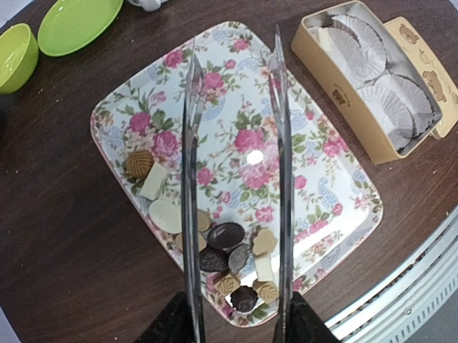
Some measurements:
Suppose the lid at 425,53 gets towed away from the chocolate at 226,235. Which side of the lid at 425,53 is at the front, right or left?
right
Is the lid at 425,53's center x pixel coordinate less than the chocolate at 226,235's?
no
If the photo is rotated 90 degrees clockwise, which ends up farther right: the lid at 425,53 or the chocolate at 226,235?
the lid
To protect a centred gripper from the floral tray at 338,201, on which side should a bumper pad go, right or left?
right
